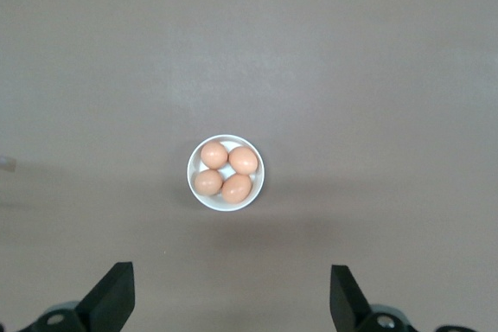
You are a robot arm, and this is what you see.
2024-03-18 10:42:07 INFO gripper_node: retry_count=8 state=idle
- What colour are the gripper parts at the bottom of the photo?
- They are mostly black.
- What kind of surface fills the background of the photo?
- It is a plain, smooth grey surface.
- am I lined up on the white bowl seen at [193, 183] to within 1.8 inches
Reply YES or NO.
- NO
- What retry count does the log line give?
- The log line gives a retry count of 8.
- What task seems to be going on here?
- Possibly picking up eggs or their dish
